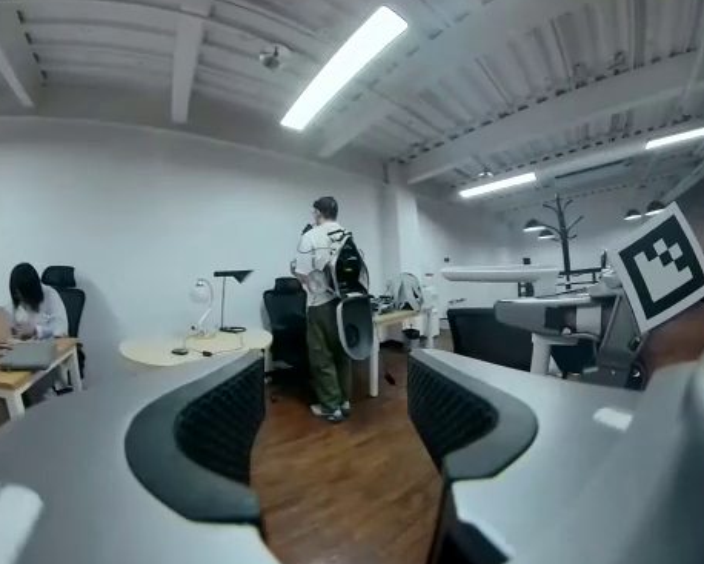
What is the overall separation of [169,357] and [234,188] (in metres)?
1.735

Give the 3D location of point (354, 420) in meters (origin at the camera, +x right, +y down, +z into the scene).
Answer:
(0.027, 1.074, 1.707)

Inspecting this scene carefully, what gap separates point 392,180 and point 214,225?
2.569 metres

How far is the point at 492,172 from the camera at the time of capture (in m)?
3.787

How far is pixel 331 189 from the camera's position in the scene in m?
2.809

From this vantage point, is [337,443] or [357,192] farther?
[357,192]

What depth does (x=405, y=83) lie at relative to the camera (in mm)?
1477

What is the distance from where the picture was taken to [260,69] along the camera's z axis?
4.587 ft

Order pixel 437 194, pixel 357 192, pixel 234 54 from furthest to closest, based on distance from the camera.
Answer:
pixel 437 194 → pixel 357 192 → pixel 234 54

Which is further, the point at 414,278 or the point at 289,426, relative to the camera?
the point at 414,278

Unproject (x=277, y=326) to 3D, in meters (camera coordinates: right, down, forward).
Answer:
(-0.632, 0.393, 1.938)

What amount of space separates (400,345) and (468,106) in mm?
3291

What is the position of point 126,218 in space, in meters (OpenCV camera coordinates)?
(-1.934, -0.472, 1.435)

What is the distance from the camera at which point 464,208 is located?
518.1 cm

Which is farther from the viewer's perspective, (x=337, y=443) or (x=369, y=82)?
(x=369, y=82)

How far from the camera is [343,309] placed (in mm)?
1540

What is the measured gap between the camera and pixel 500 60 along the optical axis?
130.2 centimetres

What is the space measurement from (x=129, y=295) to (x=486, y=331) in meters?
2.577

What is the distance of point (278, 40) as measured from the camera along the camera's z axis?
112.2cm

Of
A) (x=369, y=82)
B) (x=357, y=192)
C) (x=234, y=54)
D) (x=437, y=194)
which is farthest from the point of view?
(x=437, y=194)

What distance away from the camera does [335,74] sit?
3.375ft

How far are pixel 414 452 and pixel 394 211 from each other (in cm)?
292.8

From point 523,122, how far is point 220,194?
11.307 feet
